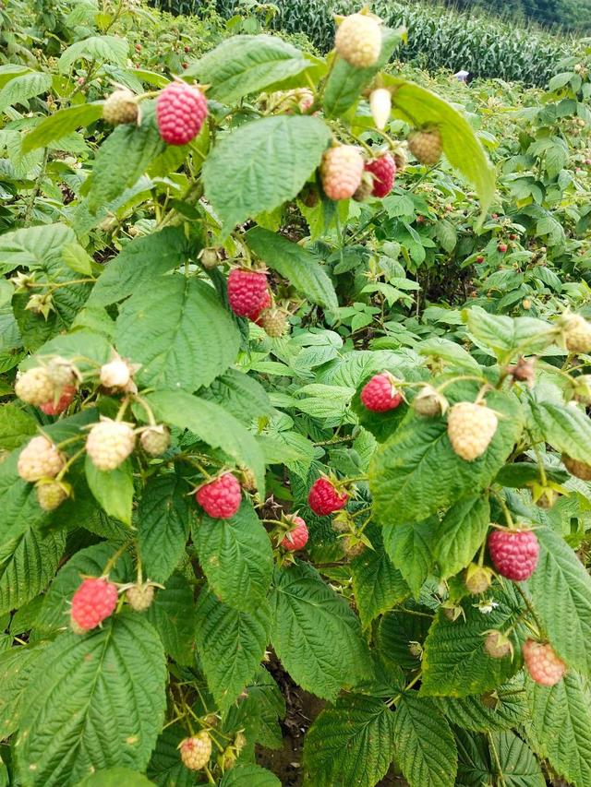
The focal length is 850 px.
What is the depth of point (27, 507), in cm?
30.0
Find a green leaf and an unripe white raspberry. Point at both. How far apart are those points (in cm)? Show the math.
Green leaf: at (434, 462), depth ~ 32.3 cm
Unripe white raspberry: at (110, 444), depth ~ 27.3 cm
Offset in the image plane ~ 11.3 cm
Depth offset = 32.3 - 27.3 = 5.0 cm
Straight-line distance = sqrt(offset in the image plane**2 + depth offset**2) = sqrt(11.3**2 + 5.0**2) = 12.4 cm
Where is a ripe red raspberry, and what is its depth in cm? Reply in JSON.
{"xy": [180, 113], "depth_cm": 28.9}
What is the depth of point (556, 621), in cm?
35.4
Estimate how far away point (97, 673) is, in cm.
32.5
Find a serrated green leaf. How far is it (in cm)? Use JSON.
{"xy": [316, 632], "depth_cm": 43.9}
